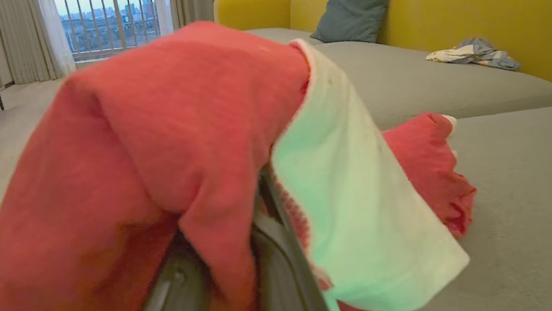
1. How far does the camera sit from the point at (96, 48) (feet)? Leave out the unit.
11.3
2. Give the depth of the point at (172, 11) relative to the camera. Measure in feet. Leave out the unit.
11.2
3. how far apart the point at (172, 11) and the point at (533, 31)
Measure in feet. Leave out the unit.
10.6
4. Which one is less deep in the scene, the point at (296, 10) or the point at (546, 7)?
point at (546, 7)
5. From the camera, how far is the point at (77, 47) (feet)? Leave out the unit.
11.1
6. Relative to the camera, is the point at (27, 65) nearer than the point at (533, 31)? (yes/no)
No.
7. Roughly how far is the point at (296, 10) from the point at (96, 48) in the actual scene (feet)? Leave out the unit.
7.5
